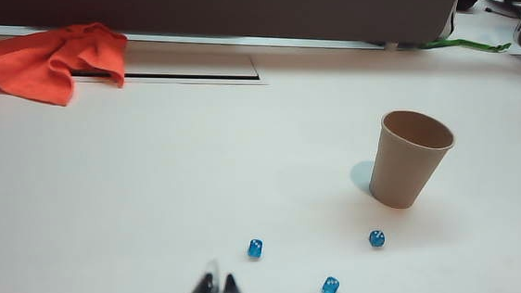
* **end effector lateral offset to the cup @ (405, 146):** 15.8 centimetres right
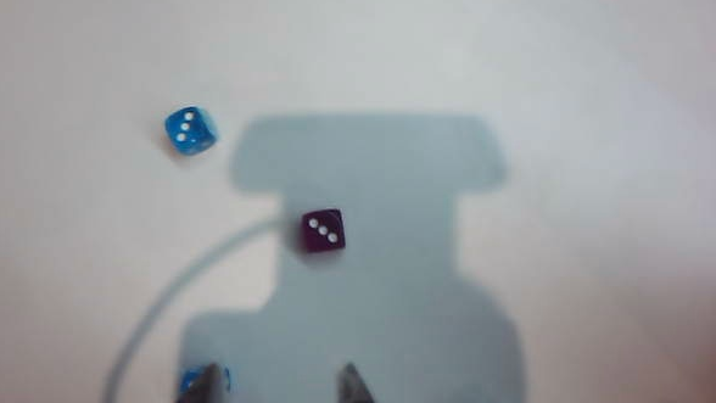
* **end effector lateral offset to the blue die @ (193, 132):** 3.6 centimetres left
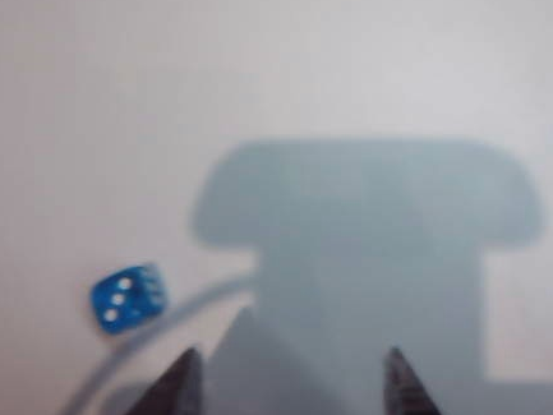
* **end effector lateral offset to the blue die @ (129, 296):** 4.0 centimetres left
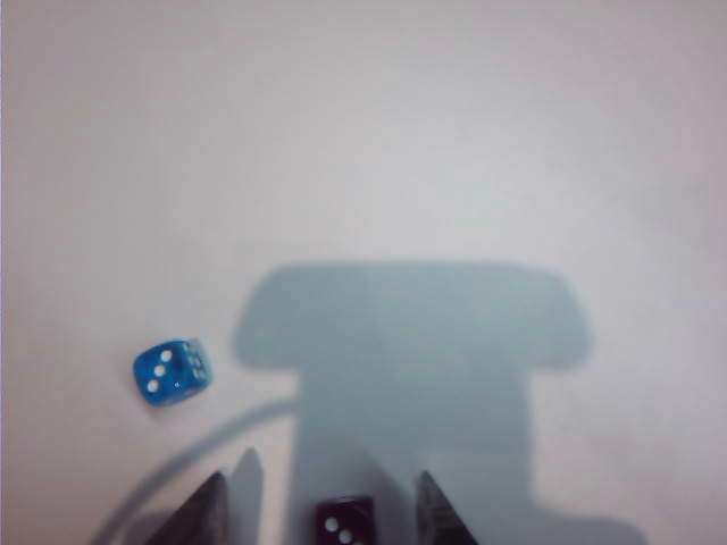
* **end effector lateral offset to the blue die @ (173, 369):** 3.6 centimetres left
